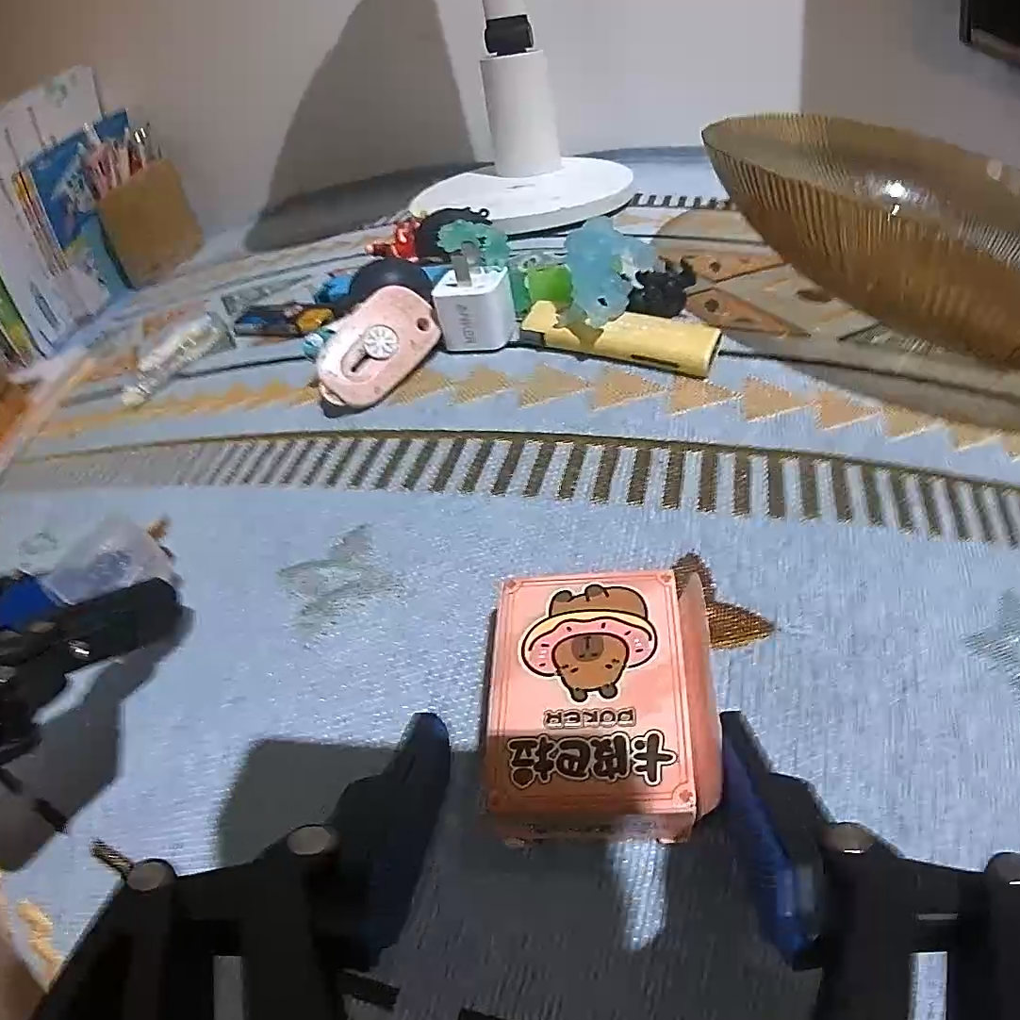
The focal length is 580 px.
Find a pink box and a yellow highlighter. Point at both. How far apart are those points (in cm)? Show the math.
Pink box: pixel (604, 735), depth ≈ 10.9 cm
Yellow highlighter: pixel (667, 344), depth ≈ 20.0 cm
Difference in the image plane ≈ 11.9 cm
Depth difference = 20.0 - 10.9 = 9.1 cm
Distance = √(difference in the image plane² + depth difference²) = √(11.9² + 9.1²) = 15.0 cm
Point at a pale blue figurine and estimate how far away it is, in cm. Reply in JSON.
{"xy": [604, 259], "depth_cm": 19.9}
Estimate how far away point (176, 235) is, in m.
0.410
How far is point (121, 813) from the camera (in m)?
0.120
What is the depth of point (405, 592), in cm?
15.8
